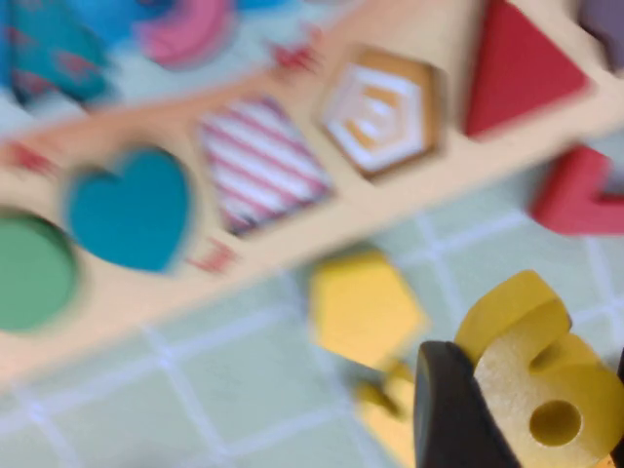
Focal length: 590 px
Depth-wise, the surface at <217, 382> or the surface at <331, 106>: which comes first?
The surface at <331, 106>
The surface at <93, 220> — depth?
17.1 centimeters
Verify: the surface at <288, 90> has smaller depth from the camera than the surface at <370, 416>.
Yes
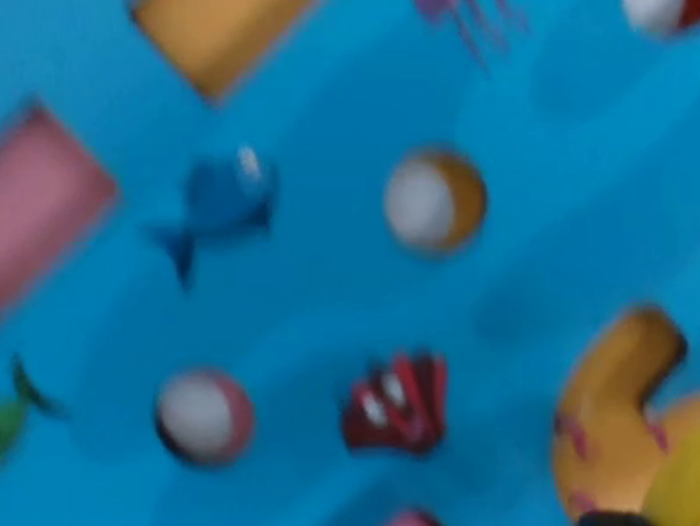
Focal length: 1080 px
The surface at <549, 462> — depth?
14.8 centimeters
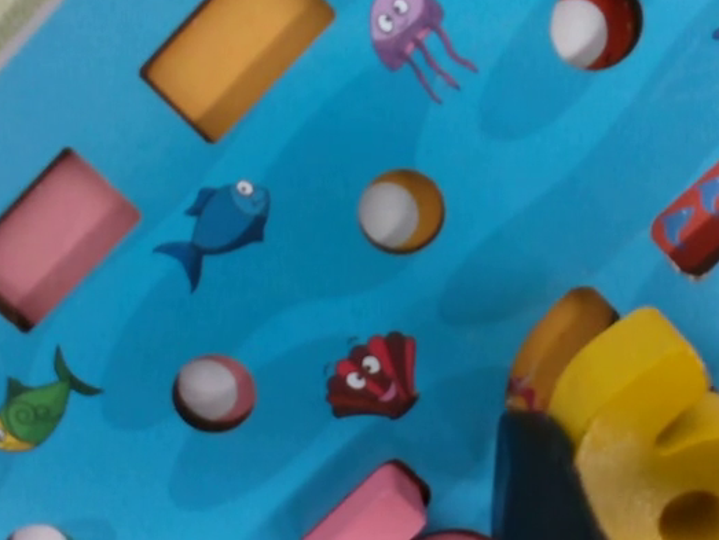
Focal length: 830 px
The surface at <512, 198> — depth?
12.9 centimeters
